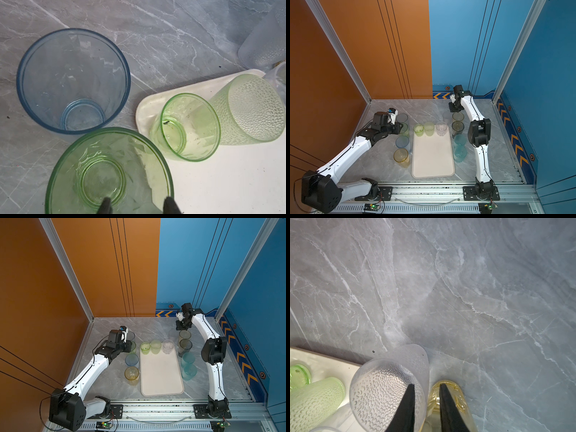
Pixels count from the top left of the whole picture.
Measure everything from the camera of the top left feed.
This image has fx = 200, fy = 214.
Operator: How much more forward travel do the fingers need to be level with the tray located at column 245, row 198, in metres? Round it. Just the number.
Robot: 0.13
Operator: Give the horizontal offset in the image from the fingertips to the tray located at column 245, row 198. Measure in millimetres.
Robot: right: 159
